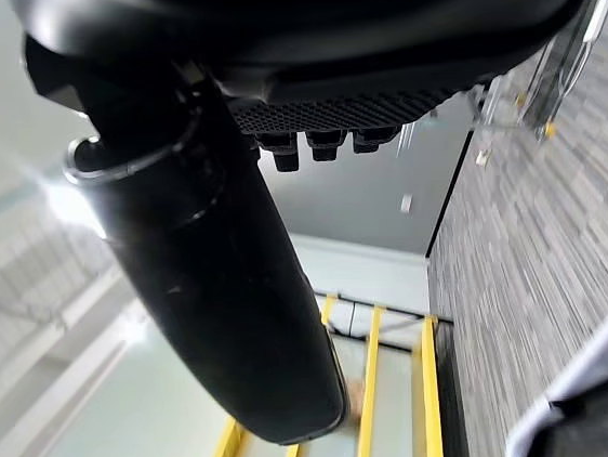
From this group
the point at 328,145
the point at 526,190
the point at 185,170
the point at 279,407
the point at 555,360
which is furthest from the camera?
the point at 526,190

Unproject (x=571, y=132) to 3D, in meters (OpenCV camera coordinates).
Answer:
(1.061, -0.378, 1.359)

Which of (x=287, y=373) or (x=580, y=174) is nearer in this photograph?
(x=287, y=373)

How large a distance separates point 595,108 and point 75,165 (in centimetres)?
166.1

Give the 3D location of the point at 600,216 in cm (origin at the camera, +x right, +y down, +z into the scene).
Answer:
(96.4, -3.9, 110.0)

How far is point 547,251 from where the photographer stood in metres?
1.364

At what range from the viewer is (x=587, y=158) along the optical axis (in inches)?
48.31

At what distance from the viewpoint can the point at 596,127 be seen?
47.55 inches

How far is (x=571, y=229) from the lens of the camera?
1.236 meters

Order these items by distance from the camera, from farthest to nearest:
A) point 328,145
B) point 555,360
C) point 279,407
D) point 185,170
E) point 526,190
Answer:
point 526,190, point 555,360, point 328,145, point 279,407, point 185,170

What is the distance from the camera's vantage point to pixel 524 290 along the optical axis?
1488mm

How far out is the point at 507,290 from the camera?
1636 millimetres

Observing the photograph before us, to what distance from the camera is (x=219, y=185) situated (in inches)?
2.16

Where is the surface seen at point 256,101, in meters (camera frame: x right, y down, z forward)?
(-0.009, -0.025, 0.065)

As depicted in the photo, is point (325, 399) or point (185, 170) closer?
point (185, 170)

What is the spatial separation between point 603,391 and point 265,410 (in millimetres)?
474

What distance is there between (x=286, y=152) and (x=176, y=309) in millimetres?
81

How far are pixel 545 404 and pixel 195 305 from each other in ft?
1.808

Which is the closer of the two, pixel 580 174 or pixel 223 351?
pixel 223 351

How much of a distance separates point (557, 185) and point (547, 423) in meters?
1.261

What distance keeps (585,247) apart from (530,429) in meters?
0.955

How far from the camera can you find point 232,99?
6.2 centimetres

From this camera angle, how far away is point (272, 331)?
0.216 ft
